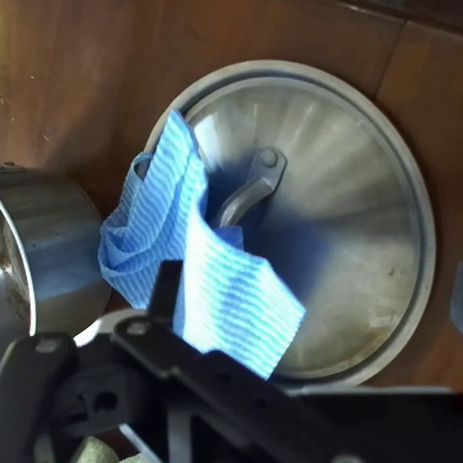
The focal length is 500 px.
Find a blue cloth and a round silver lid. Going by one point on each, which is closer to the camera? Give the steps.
Blue cloth: pixel (240, 311), depth ~ 23.3 cm
Round silver lid: pixel (341, 228), depth ~ 27.2 cm
Compare the depths: 23.3 < 27.2
Closer to the camera: blue cloth
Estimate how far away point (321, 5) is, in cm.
25.8
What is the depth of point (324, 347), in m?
0.291
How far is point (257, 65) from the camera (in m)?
0.279
